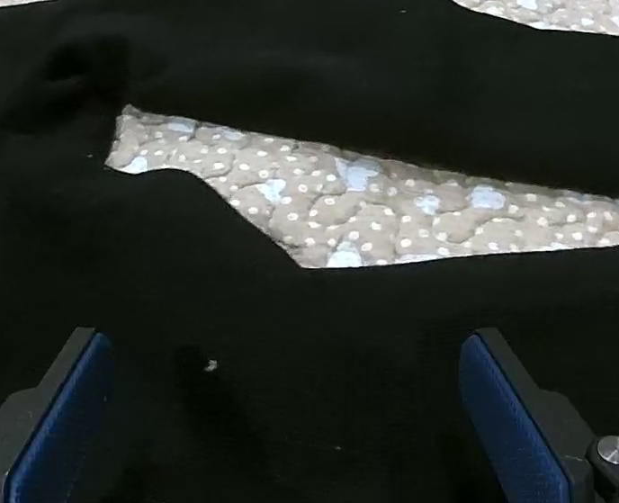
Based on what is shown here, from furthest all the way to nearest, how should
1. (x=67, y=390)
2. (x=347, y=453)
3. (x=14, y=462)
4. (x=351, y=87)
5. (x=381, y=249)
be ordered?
(x=351, y=87) → (x=381, y=249) → (x=347, y=453) → (x=67, y=390) → (x=14, y=462)

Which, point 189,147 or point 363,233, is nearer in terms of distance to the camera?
point 363,233

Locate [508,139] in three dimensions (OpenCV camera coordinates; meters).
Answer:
(0.078, -0.042, 0.205)

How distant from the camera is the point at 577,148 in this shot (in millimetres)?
201

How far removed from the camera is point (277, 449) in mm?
139

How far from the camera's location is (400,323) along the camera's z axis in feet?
0.508

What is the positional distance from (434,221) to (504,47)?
10.1cm

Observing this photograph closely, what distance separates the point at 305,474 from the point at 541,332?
0.258ft

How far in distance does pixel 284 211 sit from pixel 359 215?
28mm

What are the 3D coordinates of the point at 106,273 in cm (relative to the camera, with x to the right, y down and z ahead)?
(-6.2, 0.7, 16.3)

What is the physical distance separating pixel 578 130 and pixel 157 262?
0.170m

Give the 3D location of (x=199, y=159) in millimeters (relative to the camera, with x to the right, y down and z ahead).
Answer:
(-45, -38, 225)

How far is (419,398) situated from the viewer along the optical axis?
0.468 feet

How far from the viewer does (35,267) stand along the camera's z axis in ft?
0.543

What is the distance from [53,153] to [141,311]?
8.7cm

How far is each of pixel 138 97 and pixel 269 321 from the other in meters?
0.140

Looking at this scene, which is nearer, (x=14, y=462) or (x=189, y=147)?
(x=14, y=462)

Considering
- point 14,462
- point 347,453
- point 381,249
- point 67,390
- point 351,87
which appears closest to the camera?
point 14,462

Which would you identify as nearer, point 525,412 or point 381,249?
point 525,412

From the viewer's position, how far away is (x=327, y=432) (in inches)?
5.53

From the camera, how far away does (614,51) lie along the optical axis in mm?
232

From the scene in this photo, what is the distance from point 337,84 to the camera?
0.216 m

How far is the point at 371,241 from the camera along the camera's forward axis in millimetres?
197
